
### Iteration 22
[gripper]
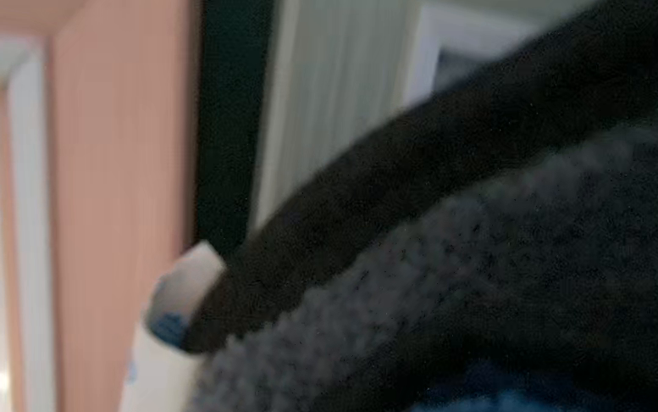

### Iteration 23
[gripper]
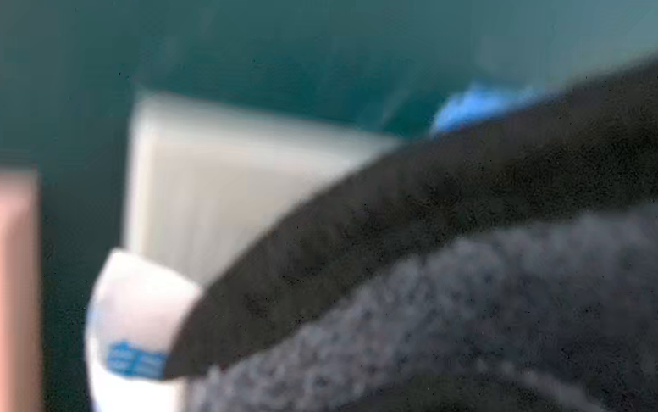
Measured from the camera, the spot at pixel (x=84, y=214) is 78 mm away.
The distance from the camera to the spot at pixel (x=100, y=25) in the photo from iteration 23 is 73 mm.
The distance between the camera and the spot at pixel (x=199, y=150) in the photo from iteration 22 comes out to 95 mm.
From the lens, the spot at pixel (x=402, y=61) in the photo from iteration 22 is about 94 mm away.
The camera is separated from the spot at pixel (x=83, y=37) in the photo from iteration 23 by 73 mm.
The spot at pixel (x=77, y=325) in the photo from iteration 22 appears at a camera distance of 85 mm.
